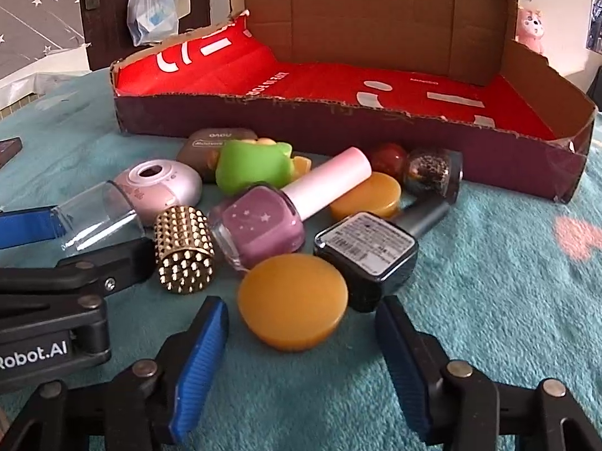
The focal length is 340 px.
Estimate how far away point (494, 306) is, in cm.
12.4
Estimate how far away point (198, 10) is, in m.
1.268
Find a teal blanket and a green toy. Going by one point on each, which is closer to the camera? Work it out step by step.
Teal blanket: pixel (306, 436), depth ≈ 8.7 cm
Green toy: pixel (245, 164), depth ≈ 15.9 cm
Depths: 8.7 < 15.9
Closer: teal blanket
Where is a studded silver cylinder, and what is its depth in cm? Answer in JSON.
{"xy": [183, 244], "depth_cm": 12.8}
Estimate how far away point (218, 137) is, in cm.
21.3
